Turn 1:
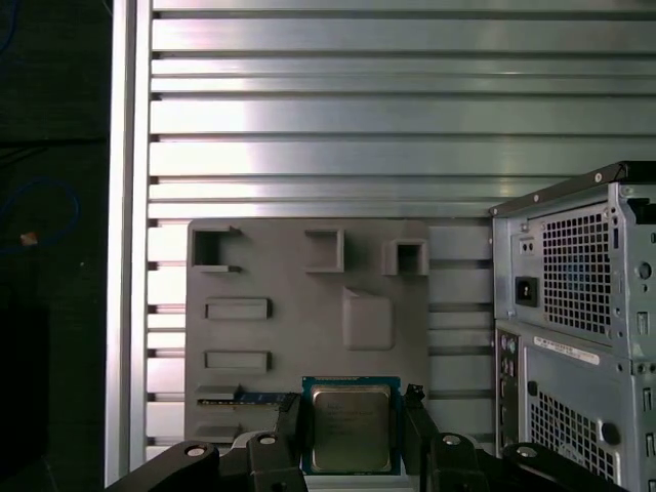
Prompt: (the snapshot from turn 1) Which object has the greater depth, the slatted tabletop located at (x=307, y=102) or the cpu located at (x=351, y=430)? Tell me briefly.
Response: Farther: the slatted tabletop

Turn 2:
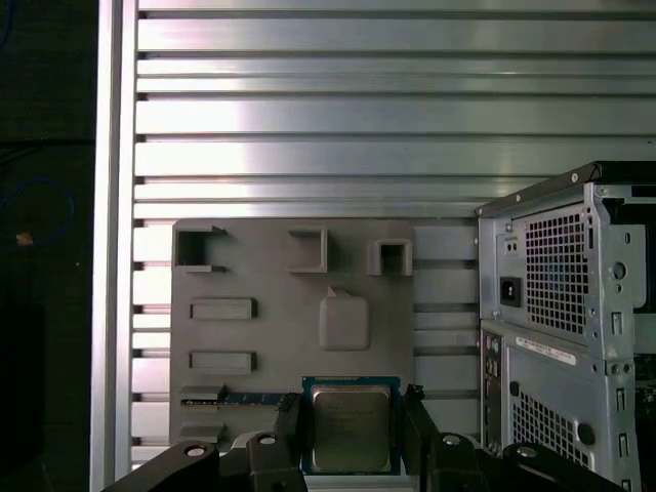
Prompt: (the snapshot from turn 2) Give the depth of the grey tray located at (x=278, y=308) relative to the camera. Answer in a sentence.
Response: It's 14.4 inches away.

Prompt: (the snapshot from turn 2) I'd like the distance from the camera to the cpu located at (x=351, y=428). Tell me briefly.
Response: Estimated at 5.9 inches.

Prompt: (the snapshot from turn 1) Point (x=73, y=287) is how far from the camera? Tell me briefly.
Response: About 48.3 inches.

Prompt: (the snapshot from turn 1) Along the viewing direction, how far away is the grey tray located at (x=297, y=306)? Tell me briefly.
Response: Approximately 14.5 inches.

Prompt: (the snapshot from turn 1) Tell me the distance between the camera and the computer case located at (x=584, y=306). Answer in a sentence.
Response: The depth is 10.2 inches.

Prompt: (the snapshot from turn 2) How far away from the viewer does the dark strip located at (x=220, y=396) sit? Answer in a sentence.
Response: It's 13.7 inches away.

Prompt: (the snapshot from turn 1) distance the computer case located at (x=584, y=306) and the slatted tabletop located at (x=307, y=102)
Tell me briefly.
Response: Around 11.2 inches.

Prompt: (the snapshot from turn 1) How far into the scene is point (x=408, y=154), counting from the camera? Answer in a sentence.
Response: It's roughly 15.0 inches from the lens.

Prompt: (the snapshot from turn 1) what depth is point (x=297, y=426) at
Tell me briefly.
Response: Approximately 5.0 inches.

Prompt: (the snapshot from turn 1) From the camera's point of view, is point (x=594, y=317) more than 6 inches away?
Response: Yes.

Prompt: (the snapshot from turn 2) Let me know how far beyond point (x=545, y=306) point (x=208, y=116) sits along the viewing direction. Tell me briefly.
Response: Roughly 3.9 inches.

